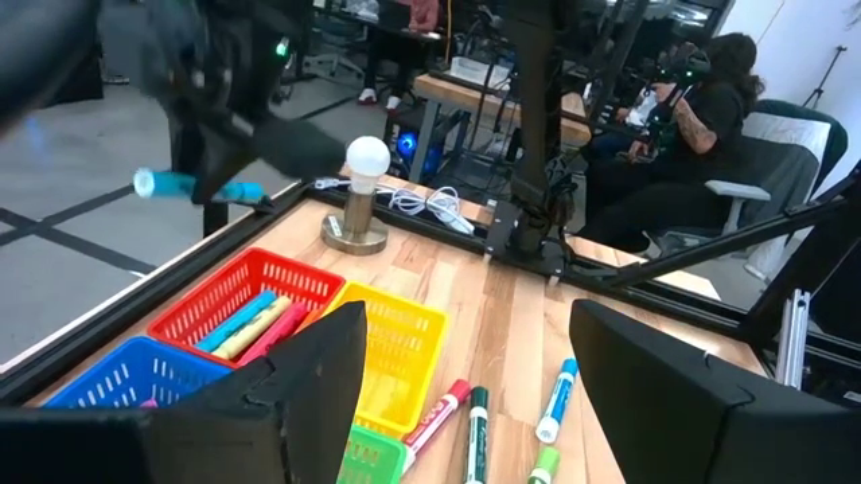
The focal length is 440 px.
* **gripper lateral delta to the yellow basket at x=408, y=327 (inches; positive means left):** 1.5
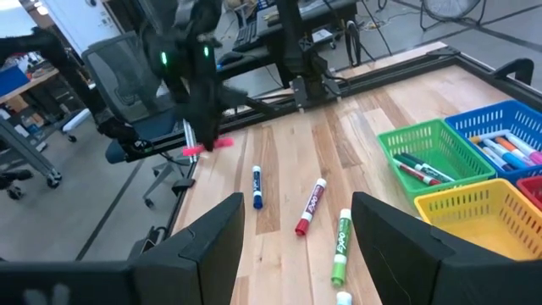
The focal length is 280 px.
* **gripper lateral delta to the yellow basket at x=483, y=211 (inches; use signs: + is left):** -10.7
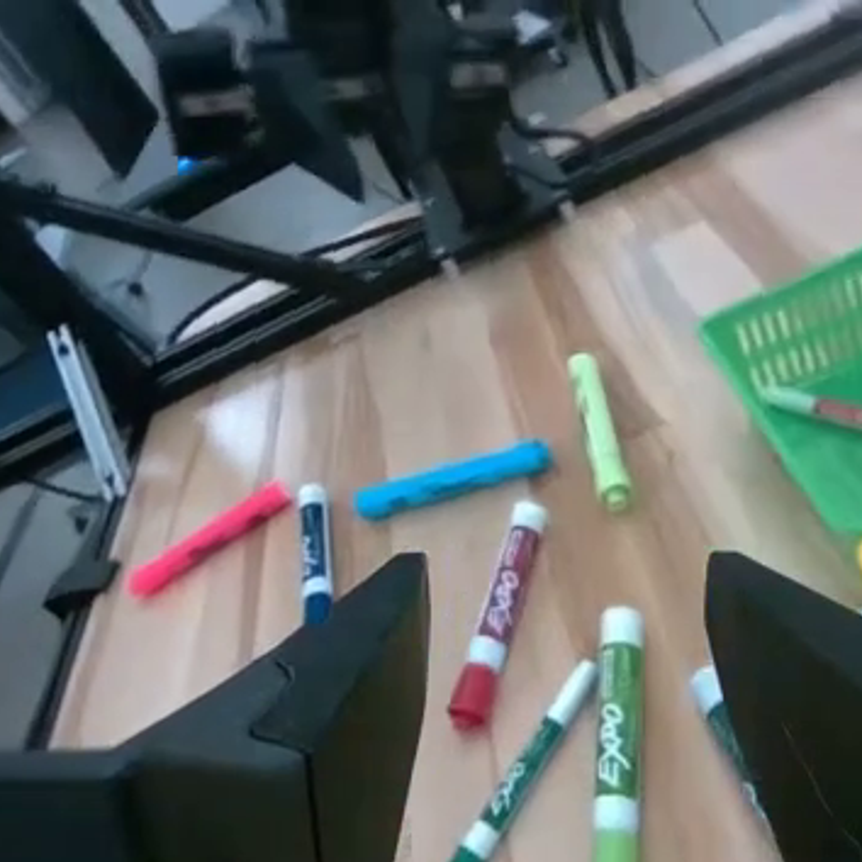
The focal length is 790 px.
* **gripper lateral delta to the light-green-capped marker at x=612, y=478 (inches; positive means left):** -1.9
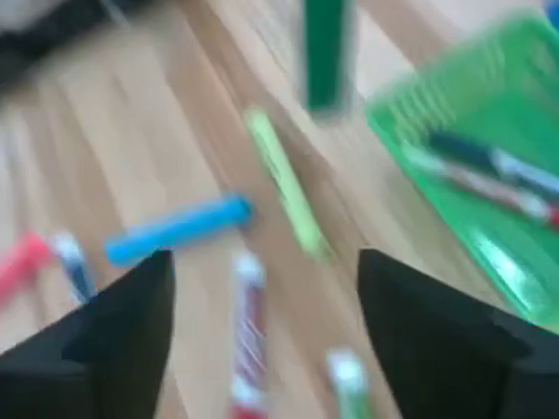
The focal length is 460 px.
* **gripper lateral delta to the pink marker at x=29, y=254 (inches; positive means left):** 7.0
